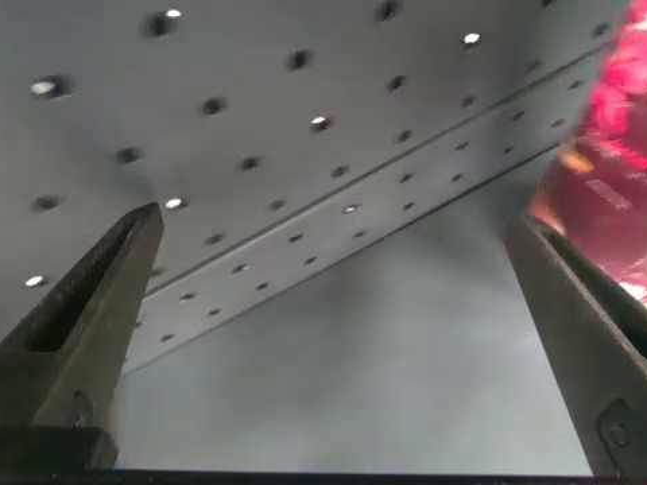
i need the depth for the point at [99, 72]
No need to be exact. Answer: Maybe 9 cm.
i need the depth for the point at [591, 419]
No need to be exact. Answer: Maybe 9 cm.
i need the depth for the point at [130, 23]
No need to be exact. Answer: Maybe 9 cm.
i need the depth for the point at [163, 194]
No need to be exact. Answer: Maybe 13 cm.
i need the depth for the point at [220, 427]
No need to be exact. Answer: Maybe 19 cm.
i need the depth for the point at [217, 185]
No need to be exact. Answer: Maybe 13 cm.
